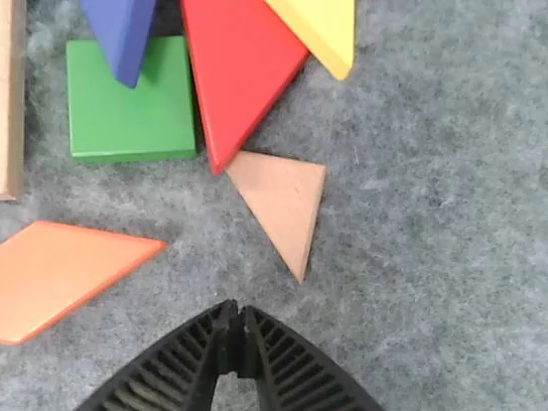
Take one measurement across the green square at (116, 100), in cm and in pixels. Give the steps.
True size ~ 3.5 cm
Opposite edges: (68, 103), (195, 96)
Size in the image = sqrt((195 - 68)**2 + (103 - 96)**2) = 127 px
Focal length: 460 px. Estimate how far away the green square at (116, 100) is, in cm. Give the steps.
Distance from the camera = focal length * true size / size in the image = 460 * 3.5 / 127 = 12.7 cm
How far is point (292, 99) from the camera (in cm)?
13.3
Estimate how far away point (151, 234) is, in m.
0.13
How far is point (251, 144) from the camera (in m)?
0.13
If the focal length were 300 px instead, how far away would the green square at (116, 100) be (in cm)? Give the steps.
Distance from the camera = focal length * true size / size in the image = 300 * 3.5 / 127 = 8.3 cm
